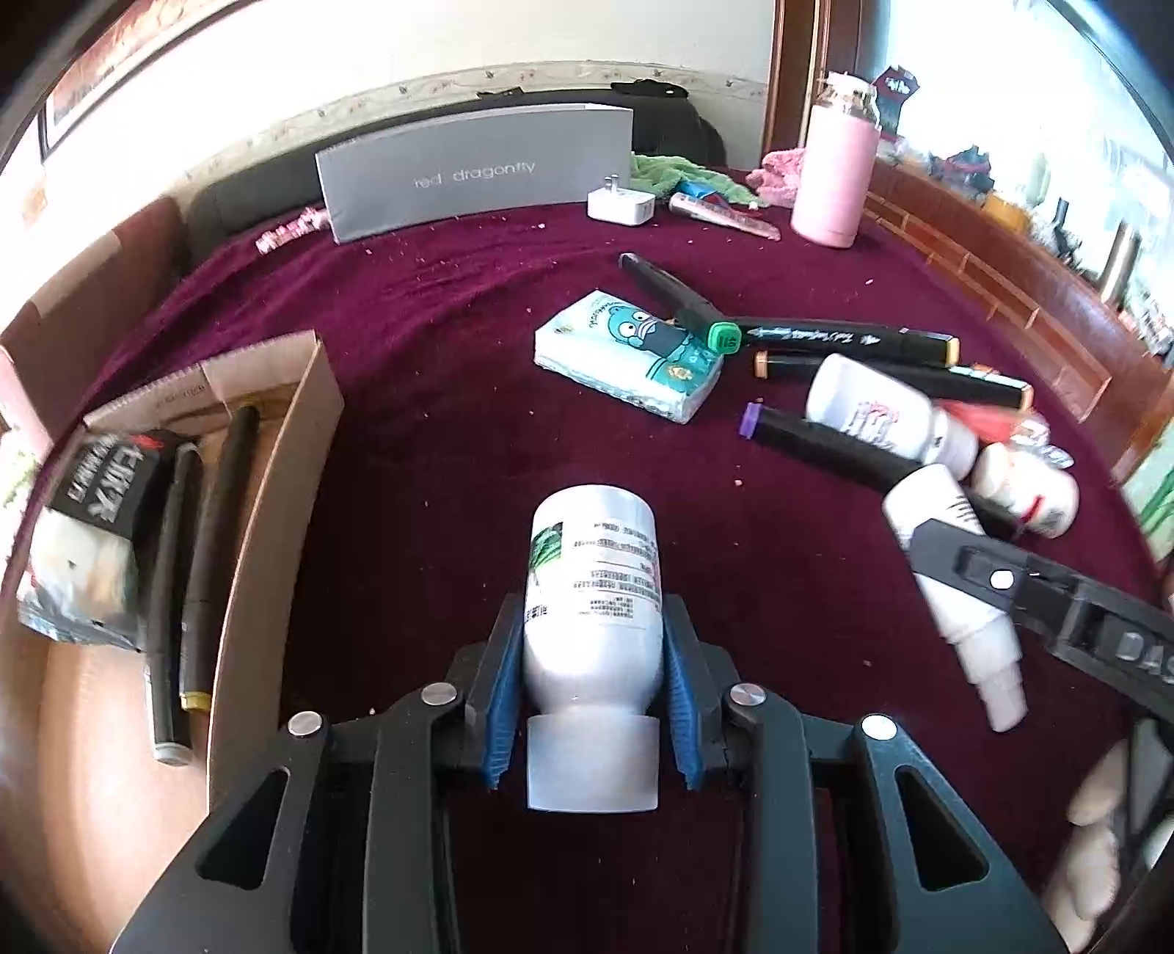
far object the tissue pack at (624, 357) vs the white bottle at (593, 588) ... The tissue pack.
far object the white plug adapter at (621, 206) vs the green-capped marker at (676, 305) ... The white plug adapter.
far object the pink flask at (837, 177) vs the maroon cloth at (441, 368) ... The pink flask.
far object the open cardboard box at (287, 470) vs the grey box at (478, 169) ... The grey box.
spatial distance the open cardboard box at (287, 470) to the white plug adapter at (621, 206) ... 321 mm.
